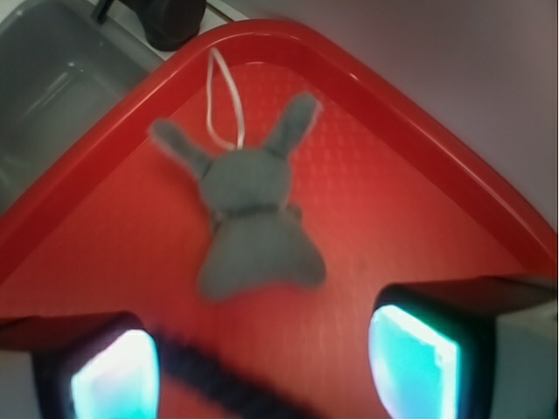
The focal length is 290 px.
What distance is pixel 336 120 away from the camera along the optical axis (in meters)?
0.156

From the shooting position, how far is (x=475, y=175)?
5.42 inches

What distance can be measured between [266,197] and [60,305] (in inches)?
4.54

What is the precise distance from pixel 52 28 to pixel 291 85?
0.569ft

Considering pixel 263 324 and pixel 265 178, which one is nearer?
pixel 265 178

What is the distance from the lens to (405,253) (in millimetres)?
141

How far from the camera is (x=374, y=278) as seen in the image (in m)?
0.138

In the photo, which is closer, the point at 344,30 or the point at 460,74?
the point at 460,74

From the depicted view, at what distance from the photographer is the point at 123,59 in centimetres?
17.4

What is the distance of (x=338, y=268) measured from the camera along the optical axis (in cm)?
13.9

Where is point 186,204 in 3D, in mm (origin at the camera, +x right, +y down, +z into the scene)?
(-39, -5, 144)

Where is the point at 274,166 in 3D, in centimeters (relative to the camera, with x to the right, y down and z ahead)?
(0.3, -1.8, 10.9)

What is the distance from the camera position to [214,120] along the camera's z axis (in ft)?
0.504

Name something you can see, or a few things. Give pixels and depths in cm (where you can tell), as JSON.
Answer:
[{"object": "dark rope snake", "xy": [222, 383]}, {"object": "gray animal", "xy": [249, 218], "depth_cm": 11.2}, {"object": "red tray", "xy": [420, 156], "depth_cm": 14.6}]

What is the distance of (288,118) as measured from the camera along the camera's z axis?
106 millimetres

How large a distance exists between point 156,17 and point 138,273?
0.450 ft

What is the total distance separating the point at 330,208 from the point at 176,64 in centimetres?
10.9

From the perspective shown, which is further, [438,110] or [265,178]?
[438,110]
